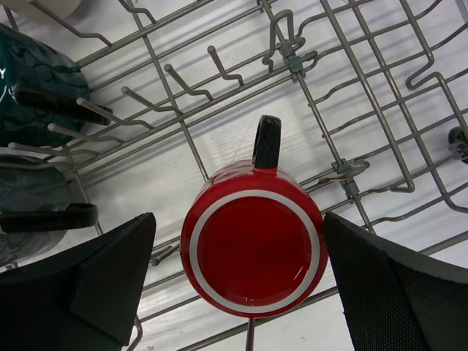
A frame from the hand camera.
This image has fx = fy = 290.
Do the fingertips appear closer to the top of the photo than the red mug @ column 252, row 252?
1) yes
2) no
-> 1)
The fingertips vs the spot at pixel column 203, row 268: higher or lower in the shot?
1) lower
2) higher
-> 2)
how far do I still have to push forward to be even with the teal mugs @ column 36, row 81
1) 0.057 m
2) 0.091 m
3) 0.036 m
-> 2)
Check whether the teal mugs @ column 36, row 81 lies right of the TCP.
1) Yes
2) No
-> 2)
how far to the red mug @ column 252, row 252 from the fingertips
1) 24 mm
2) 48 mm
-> 1)
